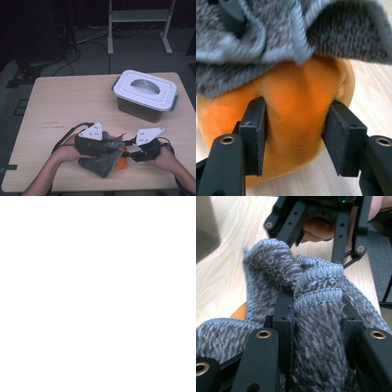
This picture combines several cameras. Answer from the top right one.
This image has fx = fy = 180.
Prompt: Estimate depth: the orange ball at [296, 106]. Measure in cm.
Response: 8.3

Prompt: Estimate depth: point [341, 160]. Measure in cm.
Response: 7.7

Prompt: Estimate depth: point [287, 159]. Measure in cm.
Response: 9.7

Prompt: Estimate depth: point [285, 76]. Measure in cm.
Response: 8.7

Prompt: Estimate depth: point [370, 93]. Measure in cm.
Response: 23.4

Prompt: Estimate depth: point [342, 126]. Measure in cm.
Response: 7.6

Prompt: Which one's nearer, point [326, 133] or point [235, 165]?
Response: point [235, 165]

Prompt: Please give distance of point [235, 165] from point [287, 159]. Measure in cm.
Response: 4.7

